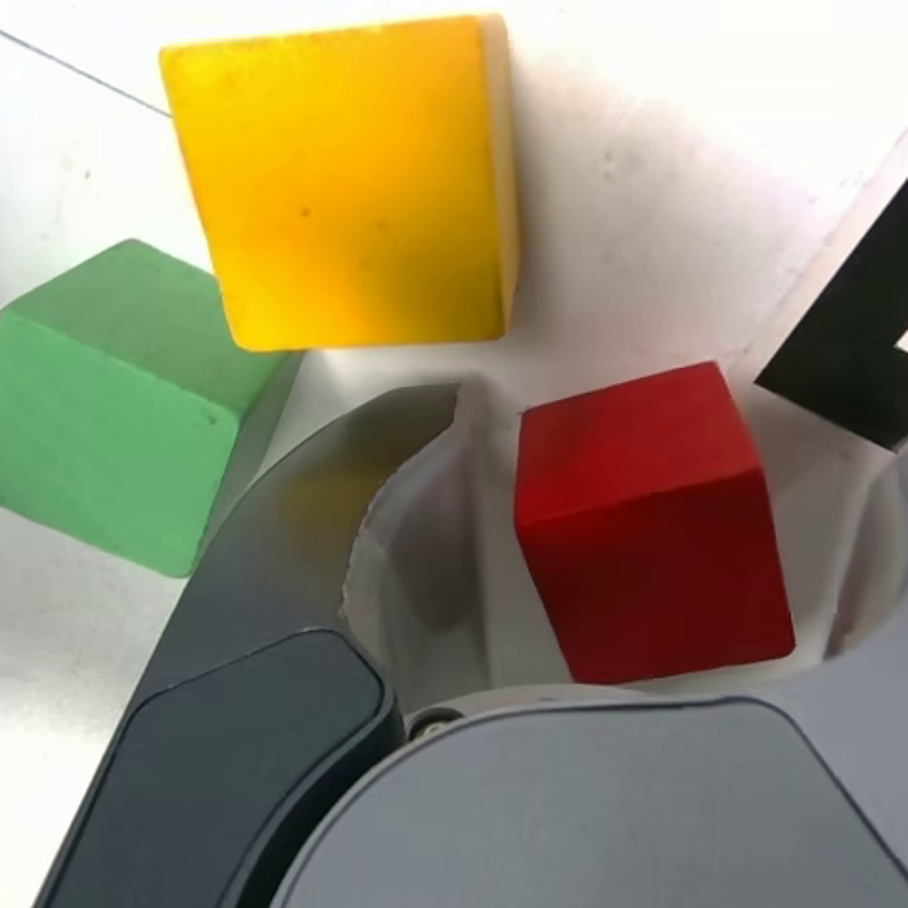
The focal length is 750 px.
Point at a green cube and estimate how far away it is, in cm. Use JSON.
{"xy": [106, 408], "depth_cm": 11.8}
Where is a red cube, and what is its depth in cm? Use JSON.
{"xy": [652, 523], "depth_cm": 11.7}
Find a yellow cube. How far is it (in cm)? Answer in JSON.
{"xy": [343, 182], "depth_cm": 9.5}
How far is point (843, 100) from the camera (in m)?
0.12
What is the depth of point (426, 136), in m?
0.09
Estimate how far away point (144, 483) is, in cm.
12.4
